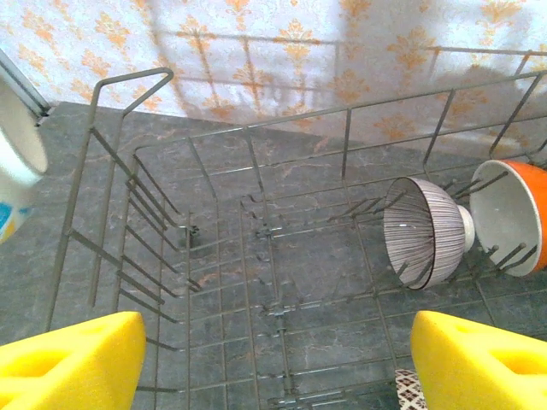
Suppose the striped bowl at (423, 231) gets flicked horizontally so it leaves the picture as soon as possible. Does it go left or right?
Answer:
right
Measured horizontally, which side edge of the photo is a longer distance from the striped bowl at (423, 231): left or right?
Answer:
left
